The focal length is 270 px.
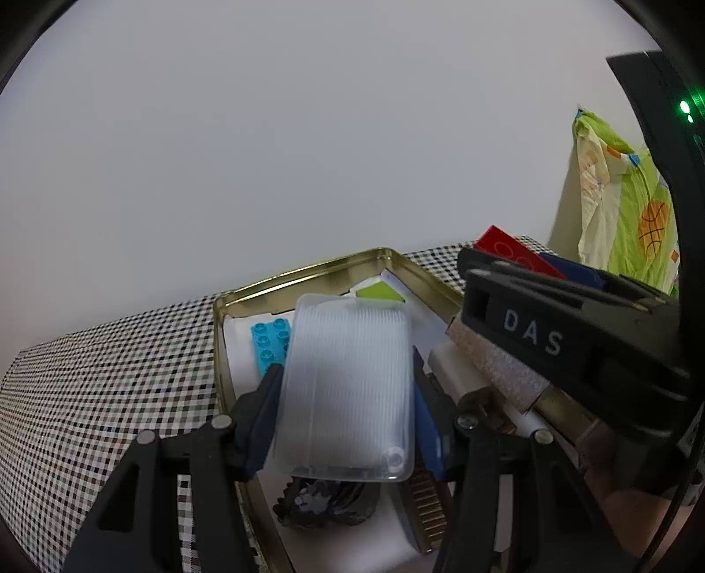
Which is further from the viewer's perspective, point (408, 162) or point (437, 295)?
point (408, 162)

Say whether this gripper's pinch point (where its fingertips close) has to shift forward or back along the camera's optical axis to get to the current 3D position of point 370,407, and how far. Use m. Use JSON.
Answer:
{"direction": "back", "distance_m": 0.042}

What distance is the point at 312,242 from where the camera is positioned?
1.064 feet

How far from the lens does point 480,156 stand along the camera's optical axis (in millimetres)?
322

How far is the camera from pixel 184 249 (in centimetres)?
27.4

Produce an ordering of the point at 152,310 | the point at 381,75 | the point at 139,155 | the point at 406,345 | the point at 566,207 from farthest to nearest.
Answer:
the point at 566,207 → the point at 152,310 → the point at 381,75 → the point at 139,155 → the point at 406,345

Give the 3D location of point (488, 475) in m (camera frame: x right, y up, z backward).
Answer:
(0.035, -0.045, -0.050)

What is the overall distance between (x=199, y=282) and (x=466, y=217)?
389mm

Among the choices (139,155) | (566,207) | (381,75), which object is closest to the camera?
(139,155)

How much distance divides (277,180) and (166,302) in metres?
0.210

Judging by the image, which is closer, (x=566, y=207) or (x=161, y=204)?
(x=161, y=204)

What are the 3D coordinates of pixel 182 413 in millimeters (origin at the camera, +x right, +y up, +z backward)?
(-126, -89, -163)

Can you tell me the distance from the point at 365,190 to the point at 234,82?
0.666ft

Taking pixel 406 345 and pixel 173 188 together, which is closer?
pixel 406 345

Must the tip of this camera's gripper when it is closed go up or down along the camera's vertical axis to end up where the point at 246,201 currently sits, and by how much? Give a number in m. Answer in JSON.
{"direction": "up", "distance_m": 0.141}

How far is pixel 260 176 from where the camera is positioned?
263 millimetres

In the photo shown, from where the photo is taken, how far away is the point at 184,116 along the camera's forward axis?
7.75 inches

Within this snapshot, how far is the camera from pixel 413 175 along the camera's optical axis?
1.031ft

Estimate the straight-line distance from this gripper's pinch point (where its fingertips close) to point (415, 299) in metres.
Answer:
0.143

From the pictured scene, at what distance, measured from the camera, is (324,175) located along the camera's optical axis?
285 mm

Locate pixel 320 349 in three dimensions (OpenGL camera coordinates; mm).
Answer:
(-10, -20, -101)

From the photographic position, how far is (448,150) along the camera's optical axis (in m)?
0.306

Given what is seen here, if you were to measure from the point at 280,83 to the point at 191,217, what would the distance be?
0.178 metres

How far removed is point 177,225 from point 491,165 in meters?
0.438

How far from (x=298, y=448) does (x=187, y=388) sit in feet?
0.513

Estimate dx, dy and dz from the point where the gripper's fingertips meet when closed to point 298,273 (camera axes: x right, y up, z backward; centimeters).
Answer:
(-4.4, 5.5, -10.5)

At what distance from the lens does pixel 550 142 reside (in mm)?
336
